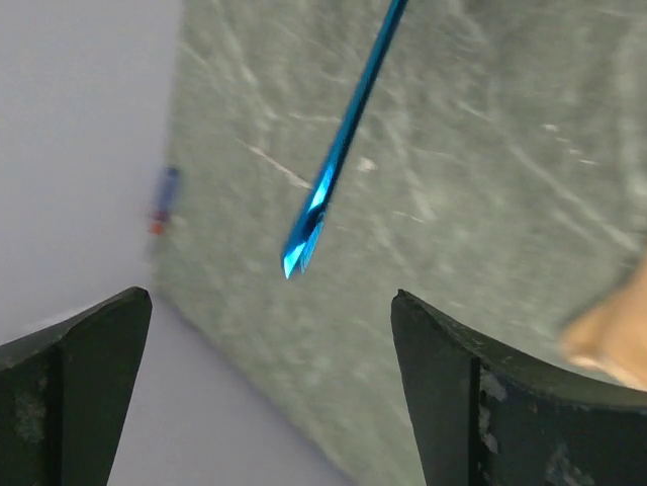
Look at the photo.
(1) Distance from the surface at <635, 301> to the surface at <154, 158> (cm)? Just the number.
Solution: 49.3
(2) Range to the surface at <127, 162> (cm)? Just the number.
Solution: 50.6
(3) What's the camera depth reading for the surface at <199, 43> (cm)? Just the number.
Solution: 44.7
